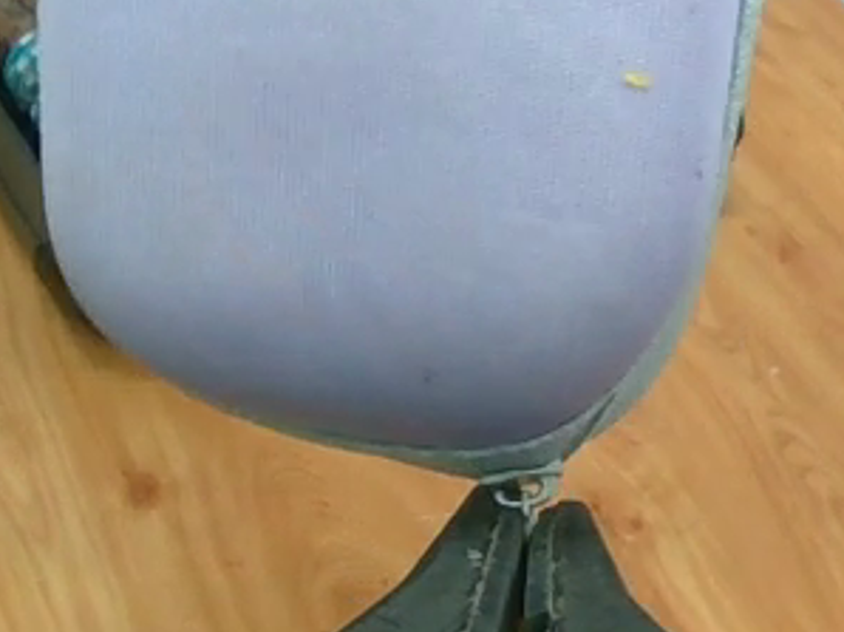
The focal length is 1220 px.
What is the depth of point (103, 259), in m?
0.112
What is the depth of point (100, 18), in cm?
10.9
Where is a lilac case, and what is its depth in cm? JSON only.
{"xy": [386, 66], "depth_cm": 10.5}
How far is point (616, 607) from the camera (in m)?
0.103
